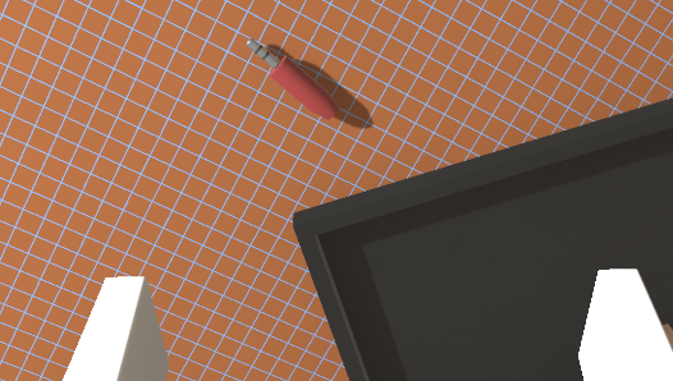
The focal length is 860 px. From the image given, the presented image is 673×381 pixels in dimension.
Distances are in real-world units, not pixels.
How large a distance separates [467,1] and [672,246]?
137 mm

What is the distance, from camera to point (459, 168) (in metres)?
0.34

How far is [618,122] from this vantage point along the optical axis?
32.8cm

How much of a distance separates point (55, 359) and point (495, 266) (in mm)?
187

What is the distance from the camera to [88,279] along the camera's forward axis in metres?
0.36

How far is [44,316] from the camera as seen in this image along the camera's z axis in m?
0.36

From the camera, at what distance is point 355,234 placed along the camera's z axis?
34.9 cm

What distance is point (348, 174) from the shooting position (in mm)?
342

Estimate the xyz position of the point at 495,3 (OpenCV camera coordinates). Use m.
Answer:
(0.060, -0.070, 0.319)

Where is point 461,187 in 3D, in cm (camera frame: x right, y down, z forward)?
(4.8, -0.1, 33.1)

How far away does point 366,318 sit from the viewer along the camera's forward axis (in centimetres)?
36.3

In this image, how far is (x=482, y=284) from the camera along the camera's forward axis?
0.36 m
